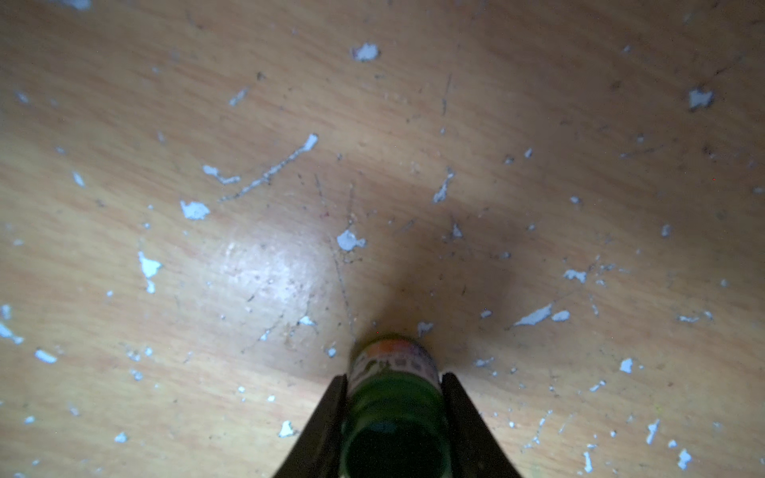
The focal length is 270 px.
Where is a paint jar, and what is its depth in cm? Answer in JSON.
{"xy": [394, 425], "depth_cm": 7.1}
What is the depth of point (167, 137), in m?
0.080
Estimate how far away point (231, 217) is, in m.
0.086
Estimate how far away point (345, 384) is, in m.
0.093
